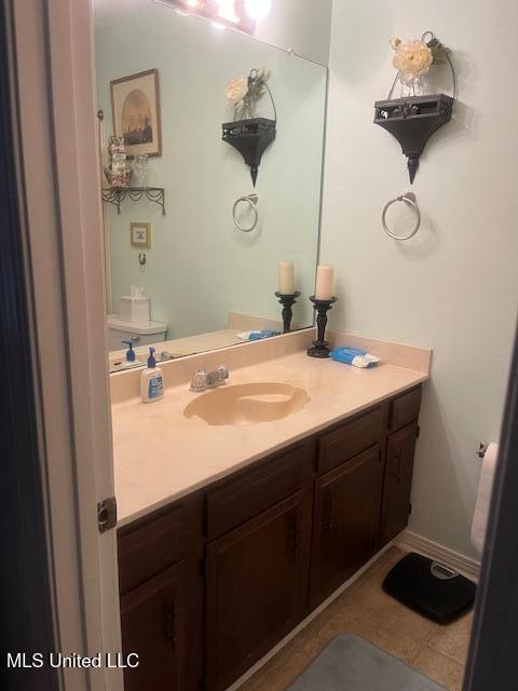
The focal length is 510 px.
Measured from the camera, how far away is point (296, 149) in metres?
2.24

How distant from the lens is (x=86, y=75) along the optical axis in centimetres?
73

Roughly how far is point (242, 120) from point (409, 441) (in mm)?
1481

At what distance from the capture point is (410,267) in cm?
208

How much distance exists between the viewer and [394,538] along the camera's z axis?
7.32 feet

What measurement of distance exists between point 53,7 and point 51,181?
0.72 feet

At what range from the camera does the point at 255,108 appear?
209 cm

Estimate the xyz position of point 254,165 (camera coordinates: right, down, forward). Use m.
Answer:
(-0.02, -0.76, 2.15)

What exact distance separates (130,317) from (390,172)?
119cm

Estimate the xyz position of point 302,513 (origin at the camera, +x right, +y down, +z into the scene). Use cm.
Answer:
(14, 53, 162)

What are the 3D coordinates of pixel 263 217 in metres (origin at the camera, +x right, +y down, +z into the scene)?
(0.02, -0.56, 2.24)

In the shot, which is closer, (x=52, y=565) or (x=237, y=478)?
(x=52, y=565)

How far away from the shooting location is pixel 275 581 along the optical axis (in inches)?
61.4

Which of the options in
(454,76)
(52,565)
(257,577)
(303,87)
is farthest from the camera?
(303,87)

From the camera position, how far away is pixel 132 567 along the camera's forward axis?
1.12m

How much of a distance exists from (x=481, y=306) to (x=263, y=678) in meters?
1.50

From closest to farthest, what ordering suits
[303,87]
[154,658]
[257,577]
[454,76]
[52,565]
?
[52,565] < [154,658] < [257,577] < [454,76] < [303,87]

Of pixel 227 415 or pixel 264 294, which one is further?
pixel 264 294

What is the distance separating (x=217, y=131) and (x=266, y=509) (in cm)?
142

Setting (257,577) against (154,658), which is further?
(257,577)

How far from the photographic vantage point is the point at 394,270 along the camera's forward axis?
7.00ft

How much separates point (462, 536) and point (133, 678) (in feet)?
4.83

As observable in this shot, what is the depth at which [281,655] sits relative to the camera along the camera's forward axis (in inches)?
67.4
